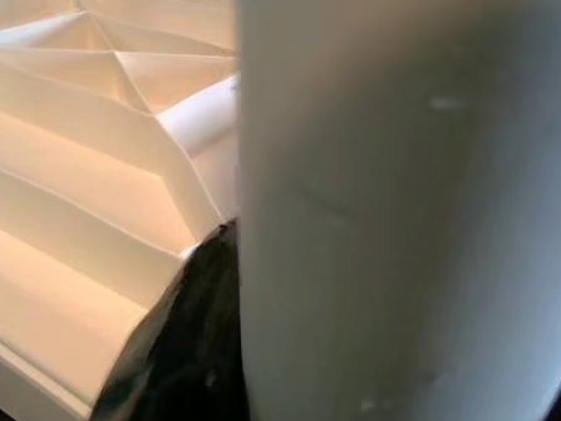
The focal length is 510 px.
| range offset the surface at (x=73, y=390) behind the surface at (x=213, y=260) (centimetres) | 6.0 |
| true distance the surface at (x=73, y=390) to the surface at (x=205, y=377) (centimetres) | 8.5 |
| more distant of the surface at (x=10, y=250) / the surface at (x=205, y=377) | surface at (x=10, y=250) |
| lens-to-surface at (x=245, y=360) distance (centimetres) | 6.3 |
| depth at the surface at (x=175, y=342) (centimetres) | 6.3 |
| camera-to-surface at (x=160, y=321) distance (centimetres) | 6.5 |
